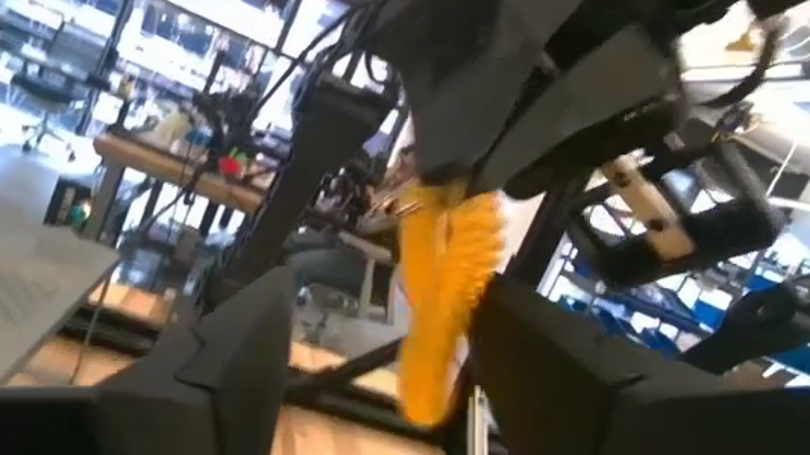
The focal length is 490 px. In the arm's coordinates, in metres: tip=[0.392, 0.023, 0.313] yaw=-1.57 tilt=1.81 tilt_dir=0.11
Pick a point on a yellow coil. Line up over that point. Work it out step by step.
Yellow coil: at (451, 234)
Spot straight below the gripper: (383, 287)
Gap right in the picture ≈ 0.008 m
Gap up in the picture ≈ -0.004 m
Picture right, in the arm's axes = (cos(yaw), sin(yaw)) = (cos(-1.57), sin(-1.57)) = (0.001, -1.000)
Picture up, in the arm's axes = (-sin(yaw), cos(yaw)) = (1.000, 0.001)
Move = gap right × picture right + gap up × picture up = 0.008 × (0.001, -1.000) + (-0.004) × (1.000, 0.001) = (-0.004, -0.008) m
Goal = tip + move = (0.392, 0.023) + (-0.004, -0.008) = (0.388, 0.015) m
Distance to move = √((-0.004)² + (-0.008)²) = 0.009 m
Lined up before moving (within 0.02 m)? 0.009 < 0.02, so yes
